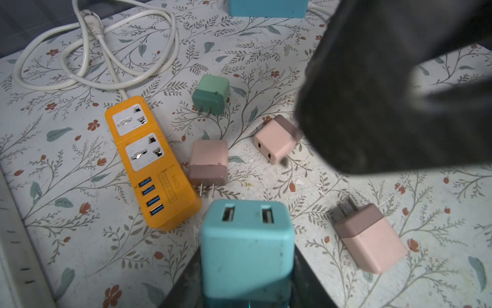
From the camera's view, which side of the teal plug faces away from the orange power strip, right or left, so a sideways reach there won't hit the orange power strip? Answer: right
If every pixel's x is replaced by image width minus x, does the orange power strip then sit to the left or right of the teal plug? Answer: right
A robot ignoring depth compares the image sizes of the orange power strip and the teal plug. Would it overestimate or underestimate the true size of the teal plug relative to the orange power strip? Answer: overestimate
